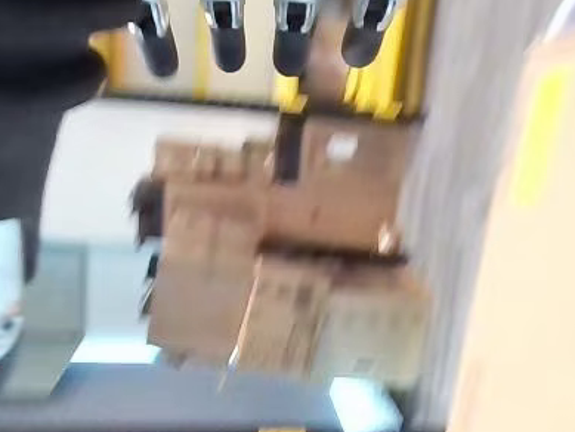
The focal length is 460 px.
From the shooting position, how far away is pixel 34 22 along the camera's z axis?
0.239 ft

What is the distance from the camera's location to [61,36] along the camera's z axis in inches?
3.09

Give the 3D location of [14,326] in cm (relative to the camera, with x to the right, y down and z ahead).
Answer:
(-8.4, 3.4, 13.6)

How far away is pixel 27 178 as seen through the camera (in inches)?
3.89

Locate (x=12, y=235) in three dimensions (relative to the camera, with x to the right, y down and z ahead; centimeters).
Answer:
(-6.8, 0.5, 10.8)

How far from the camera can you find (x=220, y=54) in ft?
0.634

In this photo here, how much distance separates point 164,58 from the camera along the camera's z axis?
0.637 feet

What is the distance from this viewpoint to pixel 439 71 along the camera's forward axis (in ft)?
5.345

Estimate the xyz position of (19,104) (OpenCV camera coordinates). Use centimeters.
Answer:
(-5.1, -2.2, 8.4)

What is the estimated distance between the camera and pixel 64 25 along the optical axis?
0.077 m

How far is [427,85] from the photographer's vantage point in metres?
1.692

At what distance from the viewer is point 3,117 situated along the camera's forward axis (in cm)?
8.3
